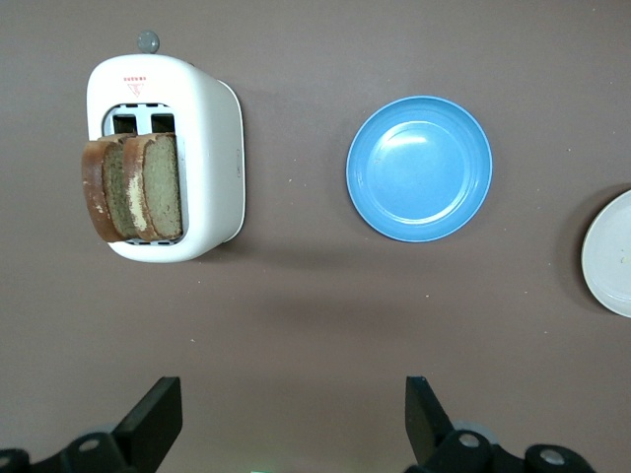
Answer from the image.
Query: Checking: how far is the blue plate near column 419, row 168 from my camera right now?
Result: The camera is 54cm from the blue plate near column 419, row 168.
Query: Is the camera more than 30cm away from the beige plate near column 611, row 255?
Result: yes
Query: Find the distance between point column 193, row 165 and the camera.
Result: That's 40cm.
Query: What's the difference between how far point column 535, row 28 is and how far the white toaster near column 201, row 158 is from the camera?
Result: by 10cm
